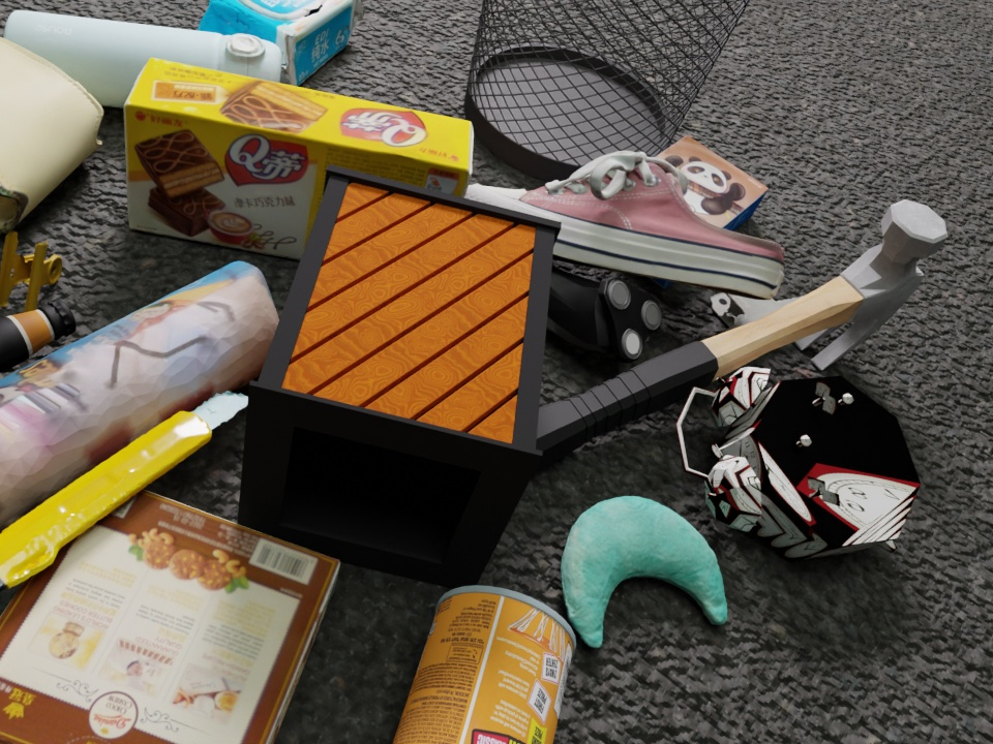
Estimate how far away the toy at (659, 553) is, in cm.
56.1
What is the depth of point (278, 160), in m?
0.64
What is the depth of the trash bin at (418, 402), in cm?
54.8
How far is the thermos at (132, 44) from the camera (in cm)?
75.0
